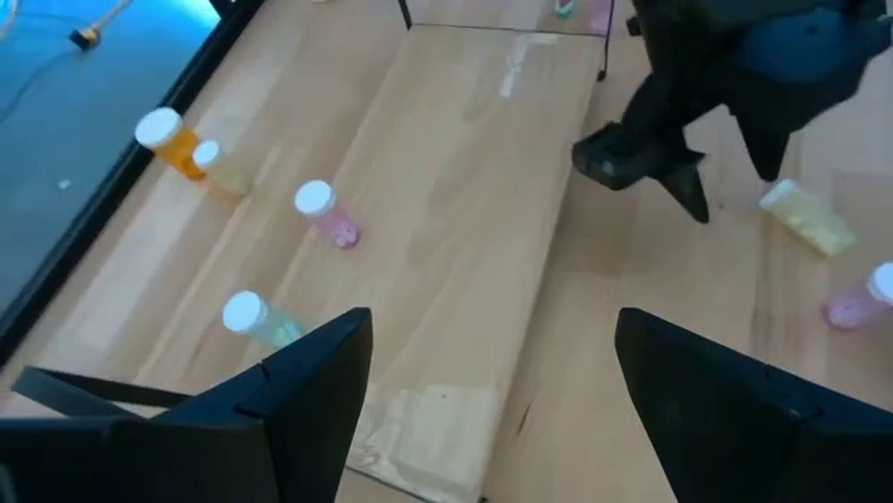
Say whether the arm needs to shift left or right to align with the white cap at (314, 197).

Left

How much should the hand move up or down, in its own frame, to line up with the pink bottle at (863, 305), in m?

Down: 0.071 m

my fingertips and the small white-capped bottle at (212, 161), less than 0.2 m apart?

No

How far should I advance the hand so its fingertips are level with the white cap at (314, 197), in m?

0.212 m

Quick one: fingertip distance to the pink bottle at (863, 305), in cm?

30.6 cm

